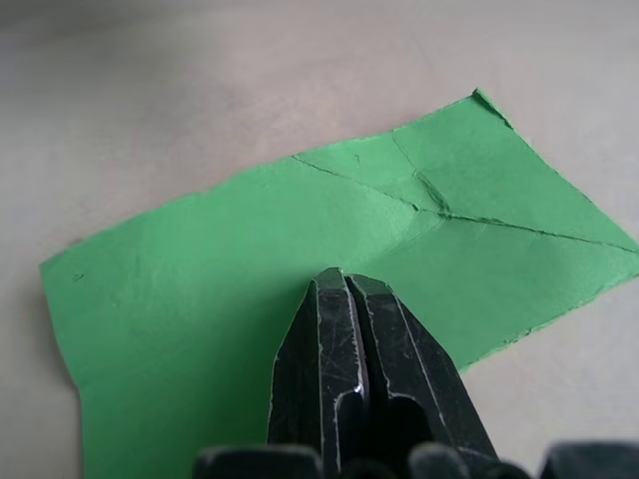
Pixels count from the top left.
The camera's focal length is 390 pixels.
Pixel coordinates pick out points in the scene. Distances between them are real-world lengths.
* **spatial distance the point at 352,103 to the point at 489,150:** 55 mm
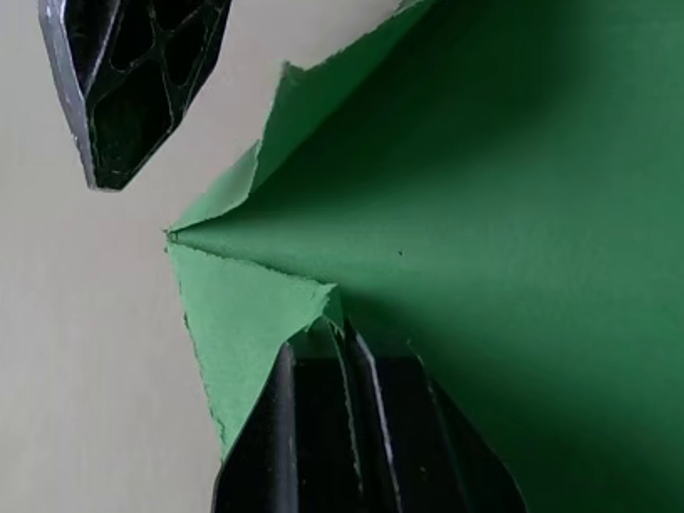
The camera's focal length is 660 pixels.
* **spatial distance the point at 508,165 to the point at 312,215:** 36 mm
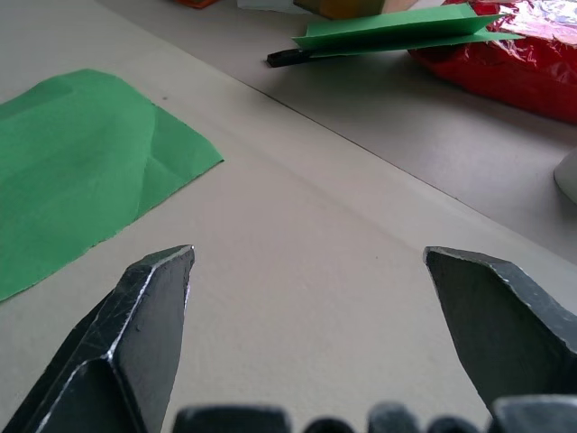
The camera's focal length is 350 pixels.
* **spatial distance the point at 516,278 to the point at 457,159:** 223 mm
